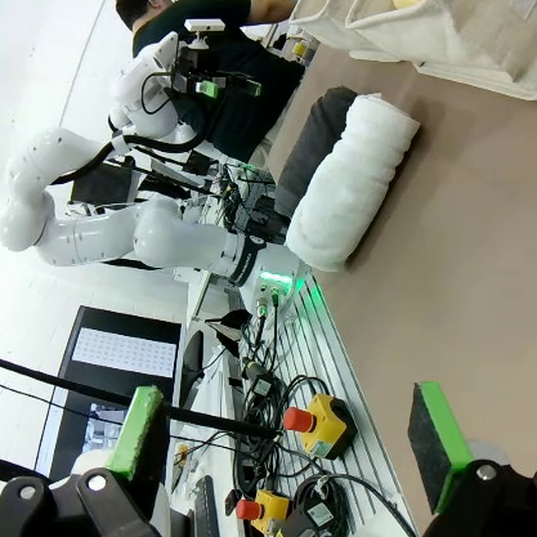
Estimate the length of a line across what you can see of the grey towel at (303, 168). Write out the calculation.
True size ≈ 21.7 cm
Opposite edges: (282, 213), (343, 87)
Size in pixels = √((343 − 282)² + (213 − 87)²) = 140 px
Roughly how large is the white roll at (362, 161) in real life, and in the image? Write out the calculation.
True size ≈ 20.8 cm
Opposite edges: (307, 263), (392, 106)
Size in pixels = √((392 − 307)² + (263 − 106)²) = 179 px
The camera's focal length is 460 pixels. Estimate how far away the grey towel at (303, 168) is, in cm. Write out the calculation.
Depth = focal length × true size ÷ size in pixels = 460 × 21.7 ÷ 140 = 71.3 cm
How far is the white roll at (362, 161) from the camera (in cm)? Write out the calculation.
Depth = focal length × true size ÷ size in pixels = 460 × 20.8 ÷ 179 = 53.5 cm
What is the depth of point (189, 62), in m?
0.791
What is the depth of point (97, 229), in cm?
98.6
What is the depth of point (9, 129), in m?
3.953
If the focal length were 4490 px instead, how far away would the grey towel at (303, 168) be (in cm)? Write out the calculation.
Depth = focal length × true size ÷ size in pixels = 4490 × 21.7 ÷ 140 = 696.0 cm
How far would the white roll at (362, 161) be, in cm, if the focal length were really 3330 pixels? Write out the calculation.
Depth = focal length × true size ÷ size in pixels = 3330 × 20.8 ÷ 179 = 386.9 cm
